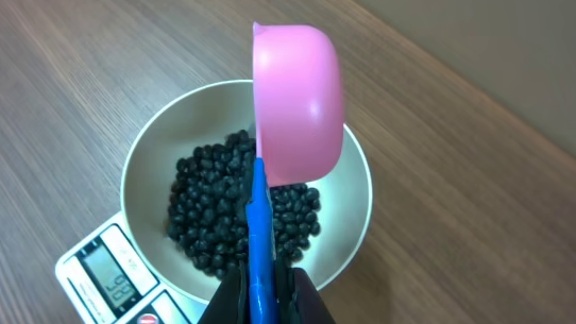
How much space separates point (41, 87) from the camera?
366mm

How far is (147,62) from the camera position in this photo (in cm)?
39.7

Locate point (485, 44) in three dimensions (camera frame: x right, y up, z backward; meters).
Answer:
(0.223, 0.134, -0.399)

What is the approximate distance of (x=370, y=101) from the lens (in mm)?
403

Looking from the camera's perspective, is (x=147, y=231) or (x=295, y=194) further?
(x=295, y=194)

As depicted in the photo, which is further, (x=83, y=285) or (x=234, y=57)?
(x=234, y=57)

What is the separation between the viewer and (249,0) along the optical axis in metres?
0.46

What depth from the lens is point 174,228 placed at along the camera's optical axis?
25.9 centimetres

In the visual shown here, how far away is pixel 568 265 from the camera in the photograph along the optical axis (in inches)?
13.21

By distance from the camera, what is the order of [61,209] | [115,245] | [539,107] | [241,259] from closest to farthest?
[241,259], [115,245], [61,209], [539,107]

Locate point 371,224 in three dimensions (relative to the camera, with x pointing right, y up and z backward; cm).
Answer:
(7.9, -6.0, -33.3)

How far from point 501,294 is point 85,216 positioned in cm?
38.3

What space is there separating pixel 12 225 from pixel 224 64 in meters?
0.27

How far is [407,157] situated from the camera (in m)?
0.37

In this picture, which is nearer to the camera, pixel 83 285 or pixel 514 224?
pixel 83 285

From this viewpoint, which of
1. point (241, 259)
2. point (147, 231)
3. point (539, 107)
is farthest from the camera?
point (539, 107)

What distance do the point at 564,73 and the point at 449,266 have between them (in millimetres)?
230

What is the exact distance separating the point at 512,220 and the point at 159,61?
41.7 centimetres

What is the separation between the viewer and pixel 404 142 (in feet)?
1.25

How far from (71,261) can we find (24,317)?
2.21 inches

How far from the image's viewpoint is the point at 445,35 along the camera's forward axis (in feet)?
1.39

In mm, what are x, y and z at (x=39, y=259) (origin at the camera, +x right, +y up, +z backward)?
(-215, -85, -286)

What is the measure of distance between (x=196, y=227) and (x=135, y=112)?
174 millimetres
